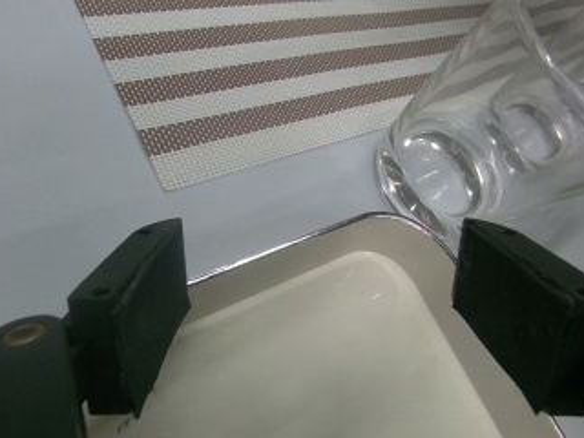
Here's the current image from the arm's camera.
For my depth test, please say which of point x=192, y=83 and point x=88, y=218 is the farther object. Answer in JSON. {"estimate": "point x=192, y=83"}
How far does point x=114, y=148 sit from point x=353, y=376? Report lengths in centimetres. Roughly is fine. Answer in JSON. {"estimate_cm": 12}
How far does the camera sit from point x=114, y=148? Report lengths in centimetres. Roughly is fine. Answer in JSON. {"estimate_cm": 14}
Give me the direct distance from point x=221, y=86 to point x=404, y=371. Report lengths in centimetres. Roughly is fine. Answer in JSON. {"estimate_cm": 13}
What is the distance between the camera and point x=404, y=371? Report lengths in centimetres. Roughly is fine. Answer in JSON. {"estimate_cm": 14}
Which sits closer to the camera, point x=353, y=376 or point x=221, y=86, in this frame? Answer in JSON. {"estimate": "point x=353, y=376"}
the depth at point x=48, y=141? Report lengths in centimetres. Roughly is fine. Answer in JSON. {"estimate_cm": 13}
